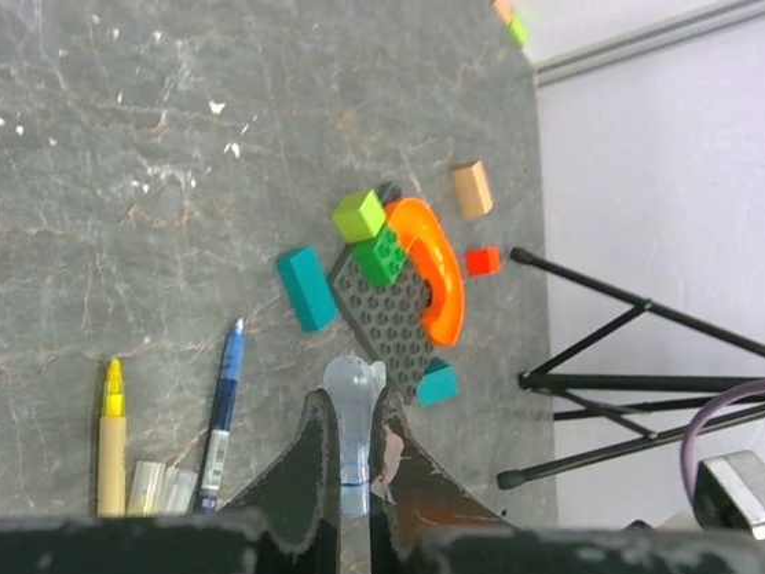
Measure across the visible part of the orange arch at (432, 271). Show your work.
True size ≈ 12.7 cm
Opposite edges: (407, 198), (456, 341)
Size in pixels = √((456 - 407)² + (341 - 198)²) = 151 px
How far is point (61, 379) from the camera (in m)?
0.25
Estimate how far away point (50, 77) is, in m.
0.26
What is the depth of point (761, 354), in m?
0.60
